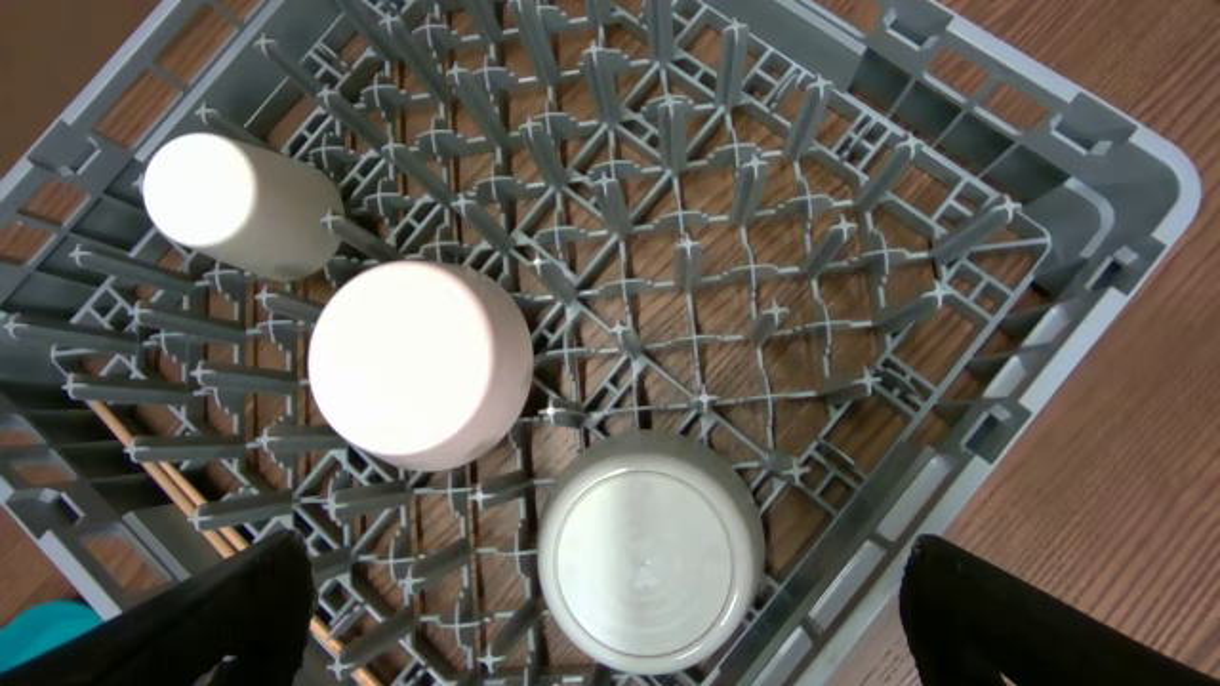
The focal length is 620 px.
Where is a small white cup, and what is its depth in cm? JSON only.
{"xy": [239, 201], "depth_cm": 30.3}
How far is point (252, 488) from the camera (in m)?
0.391
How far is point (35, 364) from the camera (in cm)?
40.2
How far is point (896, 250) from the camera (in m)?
0.348
